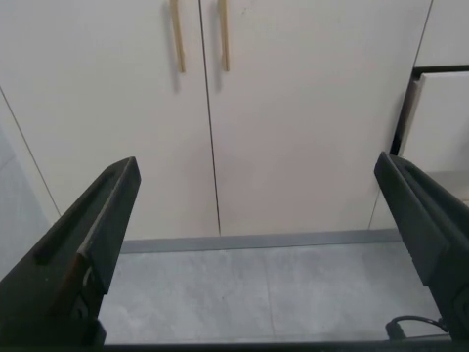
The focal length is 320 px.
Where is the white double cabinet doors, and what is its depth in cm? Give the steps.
Location: (295, 116)
Edges: (16, 119), (396, 119)
Apparent span = 396 − 16 = 380 px
Actual span ≈ 77.6 cm
Distance from the camera = focal length × actual span / apparent span = 320 × 77.6 / 380 = 65.3 cm
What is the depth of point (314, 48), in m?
0.577
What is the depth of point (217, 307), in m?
0.829
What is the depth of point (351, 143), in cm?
70.3
